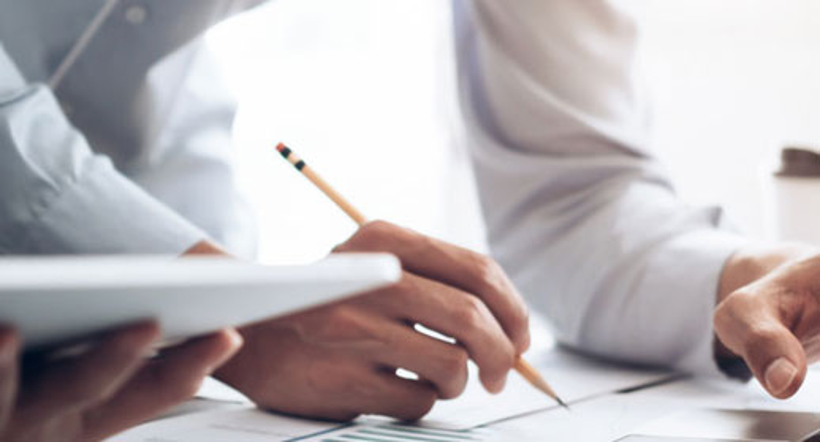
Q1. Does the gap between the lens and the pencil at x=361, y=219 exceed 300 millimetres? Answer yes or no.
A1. yes

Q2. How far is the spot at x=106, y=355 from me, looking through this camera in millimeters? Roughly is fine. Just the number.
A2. 485

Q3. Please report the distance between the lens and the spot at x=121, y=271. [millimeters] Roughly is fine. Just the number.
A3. 448

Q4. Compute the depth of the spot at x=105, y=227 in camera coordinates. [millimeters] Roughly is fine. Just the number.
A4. 728

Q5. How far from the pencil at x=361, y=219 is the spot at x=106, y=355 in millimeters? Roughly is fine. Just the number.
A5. 252

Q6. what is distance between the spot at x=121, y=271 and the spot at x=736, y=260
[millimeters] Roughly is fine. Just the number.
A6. 440

